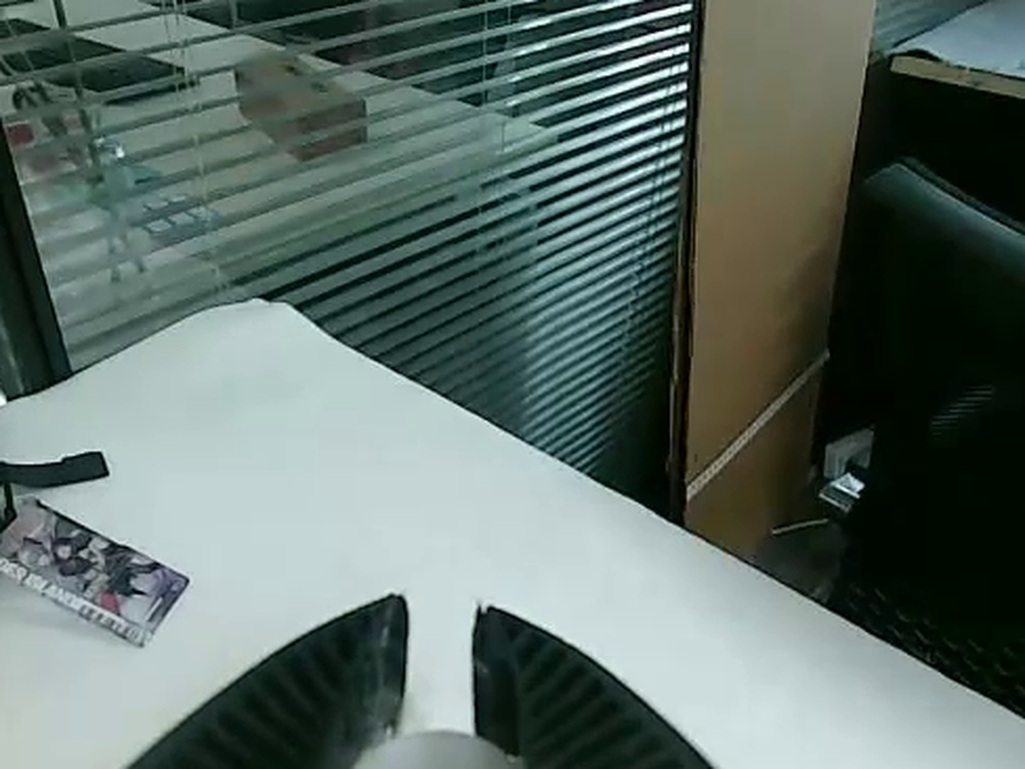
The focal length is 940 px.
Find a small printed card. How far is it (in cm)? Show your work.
Position in the image: (49, 553)
Edges: (5, 531), (166, 613)
Apparent size = sqrt((166 - 5)^2 + (613 - 531)^2) = 181 px
Real size ≈ 9.1 cm
Depth = focal length * real size / apparent size = 940 * 9.1 / 181 = 47.3 cm
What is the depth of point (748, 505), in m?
1.408
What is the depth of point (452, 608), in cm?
50.4
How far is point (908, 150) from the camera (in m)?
1.415
